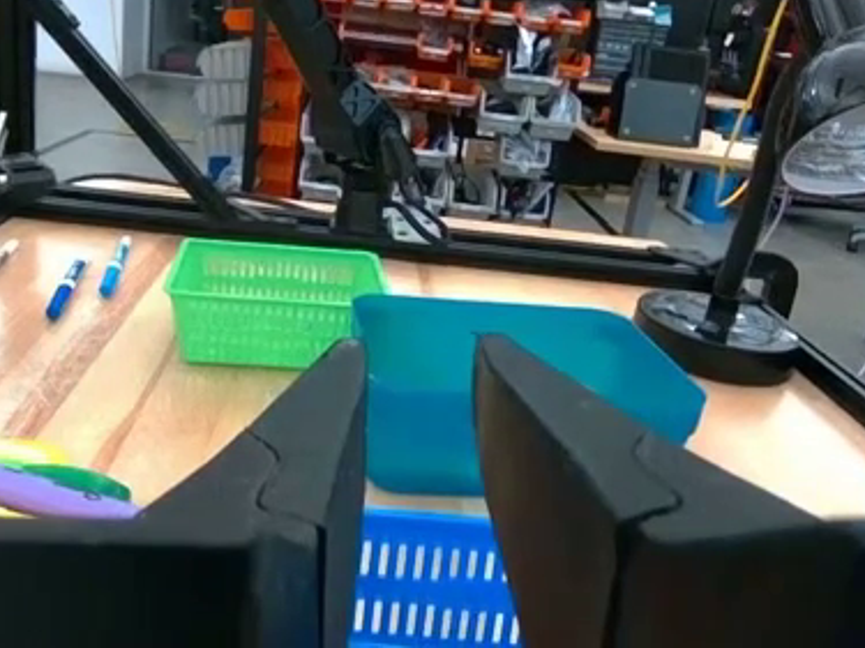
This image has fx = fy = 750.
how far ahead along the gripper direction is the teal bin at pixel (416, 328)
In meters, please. 0.346 meters more.
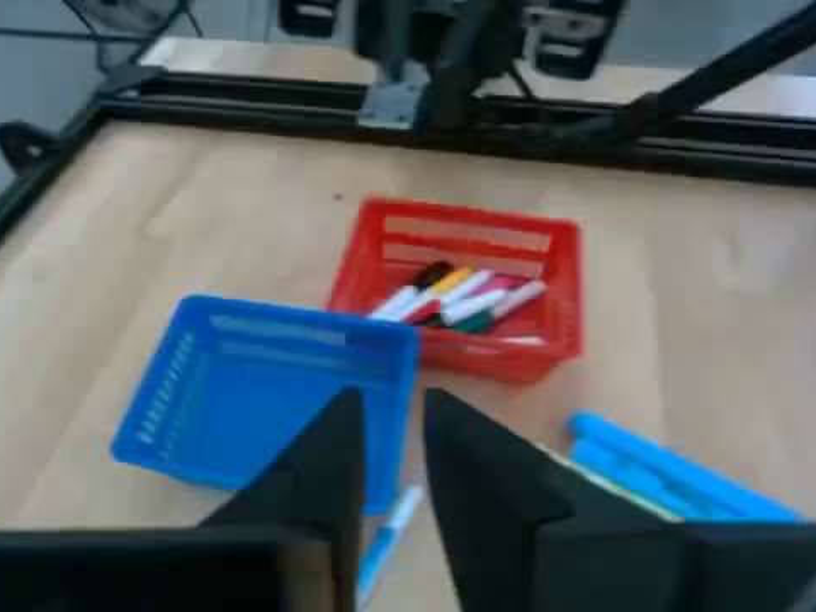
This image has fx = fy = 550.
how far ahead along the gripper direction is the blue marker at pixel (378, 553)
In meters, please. 0.148 meters more.
